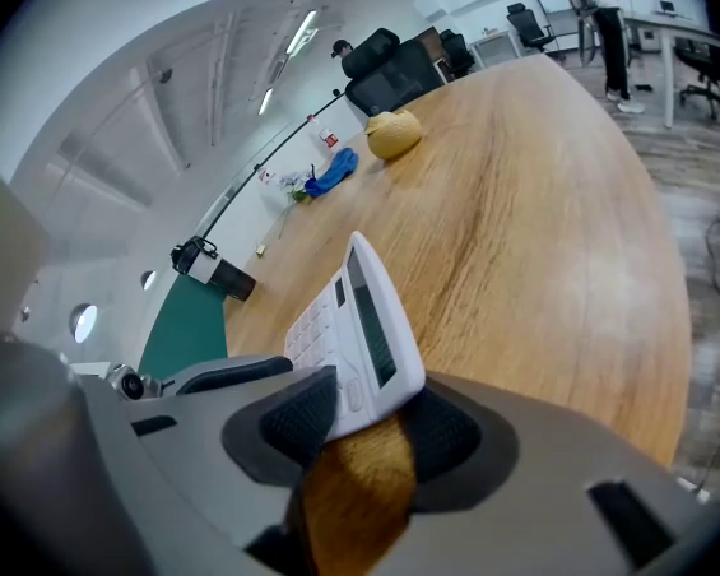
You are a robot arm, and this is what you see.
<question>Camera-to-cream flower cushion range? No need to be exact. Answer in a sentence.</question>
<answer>I can't see the cream flower cushion here.</answer>
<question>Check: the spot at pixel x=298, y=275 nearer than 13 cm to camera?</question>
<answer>No</answer>
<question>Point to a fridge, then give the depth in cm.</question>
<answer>The camera can't see the fridge from here.</answer>
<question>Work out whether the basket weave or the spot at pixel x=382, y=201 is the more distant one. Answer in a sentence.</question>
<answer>I can't find the basket weave in this picture.</answer>
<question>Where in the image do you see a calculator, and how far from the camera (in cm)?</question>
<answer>x=362, y=324, 11 cm</answer>
